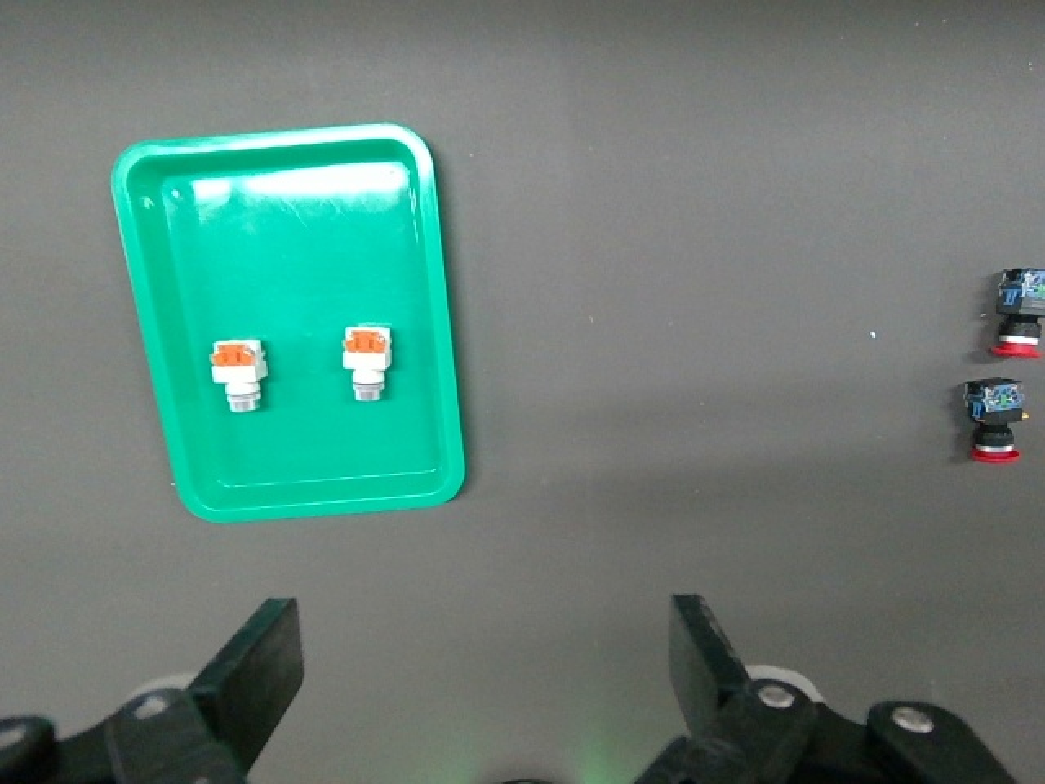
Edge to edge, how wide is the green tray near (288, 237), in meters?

It measures about 0.26 meters.

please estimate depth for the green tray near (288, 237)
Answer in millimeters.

It's about 552 millimeters away.

